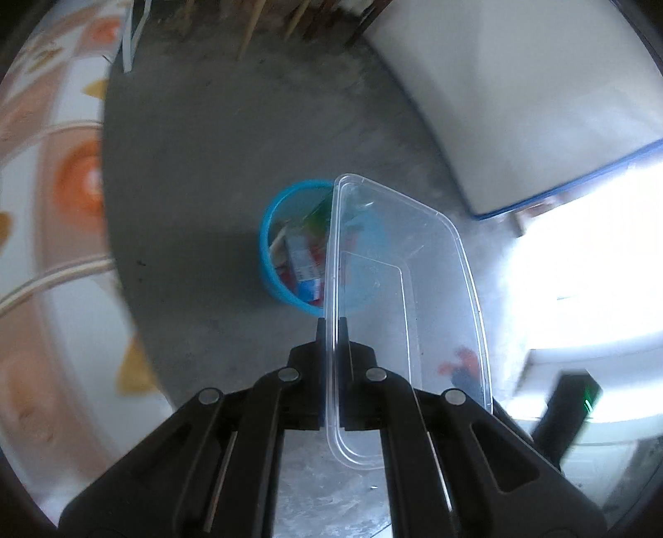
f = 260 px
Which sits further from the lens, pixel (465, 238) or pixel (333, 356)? Pixel (465, 238).
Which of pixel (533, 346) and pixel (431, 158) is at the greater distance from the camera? Pixel (533, 346).
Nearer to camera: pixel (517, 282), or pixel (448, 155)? Pixel (448, 155).
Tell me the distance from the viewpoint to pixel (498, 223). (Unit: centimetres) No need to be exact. 128cm.
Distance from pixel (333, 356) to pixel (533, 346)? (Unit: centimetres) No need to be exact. 190cm.
